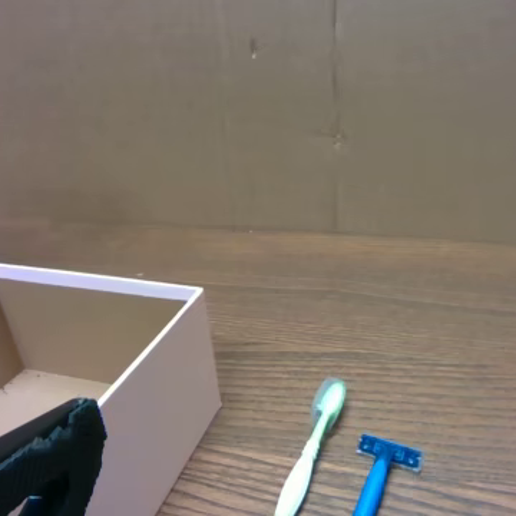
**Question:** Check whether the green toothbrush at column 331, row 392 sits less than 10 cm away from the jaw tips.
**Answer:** No.

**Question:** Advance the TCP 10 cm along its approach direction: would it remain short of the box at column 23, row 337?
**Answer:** Yes.

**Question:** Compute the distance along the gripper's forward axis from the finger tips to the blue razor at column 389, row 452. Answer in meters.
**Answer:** Estimated 0.147 m.

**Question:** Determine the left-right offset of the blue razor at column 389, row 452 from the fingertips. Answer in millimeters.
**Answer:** 45 mm to the right, approximately.

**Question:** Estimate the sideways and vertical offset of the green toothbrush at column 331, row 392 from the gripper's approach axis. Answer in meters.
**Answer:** Shift 0.010 m to the right and 0.158 m down.

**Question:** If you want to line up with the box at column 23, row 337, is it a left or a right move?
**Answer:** I'd say left.

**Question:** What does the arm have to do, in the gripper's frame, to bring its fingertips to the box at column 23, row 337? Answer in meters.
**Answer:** In gripper coordinates, the offset from the fingertips to the box at column 23, row 337 is 0.244 m to the left, 0.148 m down and 0.245 m forward.

